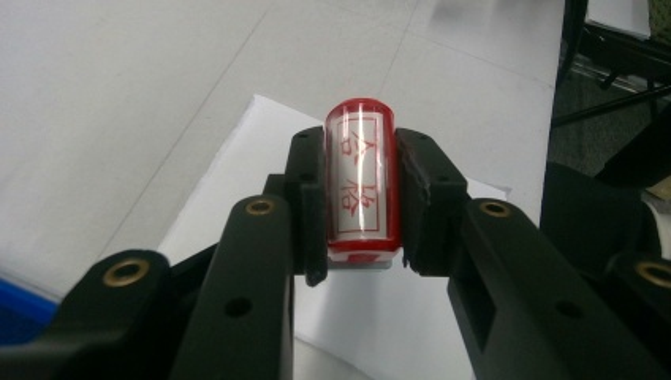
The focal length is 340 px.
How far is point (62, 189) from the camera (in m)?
0.169
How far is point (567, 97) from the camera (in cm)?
106.5
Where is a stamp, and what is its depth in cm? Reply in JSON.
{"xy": [361, 178], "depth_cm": 10.0}
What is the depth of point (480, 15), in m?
0.253
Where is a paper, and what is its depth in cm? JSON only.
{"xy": [239, 178], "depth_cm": 17.7}
